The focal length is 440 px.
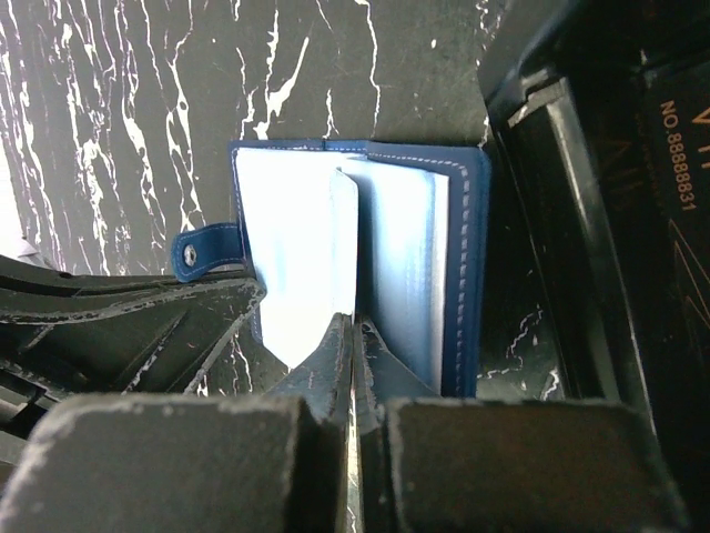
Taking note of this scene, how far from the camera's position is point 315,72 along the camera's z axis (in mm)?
165

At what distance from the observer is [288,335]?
0.21 m

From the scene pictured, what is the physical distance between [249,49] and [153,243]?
161 mm

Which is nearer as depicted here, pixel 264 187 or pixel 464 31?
pixel 464 31

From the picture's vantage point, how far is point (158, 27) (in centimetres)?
22.5

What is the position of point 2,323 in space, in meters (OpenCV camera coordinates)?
(-0.122, 0.018, 0.148)

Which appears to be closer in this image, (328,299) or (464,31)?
(464,31)

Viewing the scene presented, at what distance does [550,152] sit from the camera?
80 mm

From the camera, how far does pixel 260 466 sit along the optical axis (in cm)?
3.2

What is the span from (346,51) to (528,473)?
154 millimetres

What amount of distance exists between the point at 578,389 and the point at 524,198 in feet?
0.15

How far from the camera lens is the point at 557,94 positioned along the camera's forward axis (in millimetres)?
73

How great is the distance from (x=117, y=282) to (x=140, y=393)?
49mm

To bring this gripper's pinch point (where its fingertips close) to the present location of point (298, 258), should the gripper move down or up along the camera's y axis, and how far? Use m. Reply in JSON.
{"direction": "up", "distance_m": 0.025}

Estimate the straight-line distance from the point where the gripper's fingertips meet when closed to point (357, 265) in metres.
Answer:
0.02

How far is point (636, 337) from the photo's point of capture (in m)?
0.08

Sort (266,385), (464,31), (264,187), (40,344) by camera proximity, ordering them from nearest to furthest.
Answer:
(464,31) → (40,344) → (264,187) → (266,385)

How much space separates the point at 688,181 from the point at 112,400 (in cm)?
11.6

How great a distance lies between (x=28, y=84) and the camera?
375 mm

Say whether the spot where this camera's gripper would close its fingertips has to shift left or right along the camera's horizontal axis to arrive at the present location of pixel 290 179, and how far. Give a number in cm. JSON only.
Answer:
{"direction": "left", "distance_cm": 2.7}

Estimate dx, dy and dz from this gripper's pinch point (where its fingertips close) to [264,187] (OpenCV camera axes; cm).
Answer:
(-4.0, -5.6, 4.2)

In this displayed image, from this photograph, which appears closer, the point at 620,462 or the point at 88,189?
the point at 620,462

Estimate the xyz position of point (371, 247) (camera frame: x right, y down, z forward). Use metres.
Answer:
(0.004, -0.008, 0.142)

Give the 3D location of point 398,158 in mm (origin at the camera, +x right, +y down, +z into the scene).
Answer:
(11, -33, 126)

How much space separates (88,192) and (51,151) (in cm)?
7.5

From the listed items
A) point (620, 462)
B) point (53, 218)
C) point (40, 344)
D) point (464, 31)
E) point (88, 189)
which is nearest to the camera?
point (620, 462)

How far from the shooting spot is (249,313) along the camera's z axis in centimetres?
20.7
